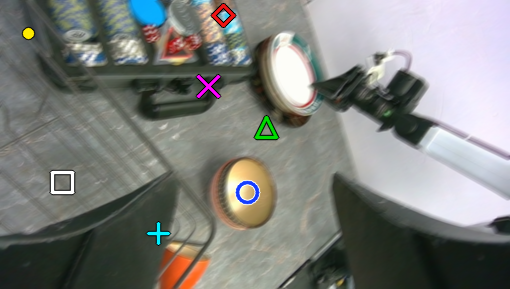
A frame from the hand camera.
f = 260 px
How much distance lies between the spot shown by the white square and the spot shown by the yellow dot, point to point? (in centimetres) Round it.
About 19 centimetres apart.
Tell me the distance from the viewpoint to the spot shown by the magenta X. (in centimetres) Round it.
Approximately 43 centimetres.
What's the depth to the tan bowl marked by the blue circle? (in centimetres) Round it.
That's 46 centimetres.
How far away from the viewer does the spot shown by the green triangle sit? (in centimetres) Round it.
The camera is 59 centimetres from the spot shown by the green triangle.
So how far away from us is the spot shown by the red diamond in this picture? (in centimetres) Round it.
It's about 47 centimetres away.
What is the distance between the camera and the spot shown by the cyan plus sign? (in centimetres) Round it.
12 centimetres, roughly.
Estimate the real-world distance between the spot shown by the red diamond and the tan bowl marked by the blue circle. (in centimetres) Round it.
~32 centimetres
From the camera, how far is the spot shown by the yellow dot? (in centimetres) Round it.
Maybe 32 centimetres.
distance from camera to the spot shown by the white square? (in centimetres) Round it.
It's 31 centimetres away.
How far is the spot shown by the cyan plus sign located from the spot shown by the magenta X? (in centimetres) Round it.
Best guess: 35 centimetres.
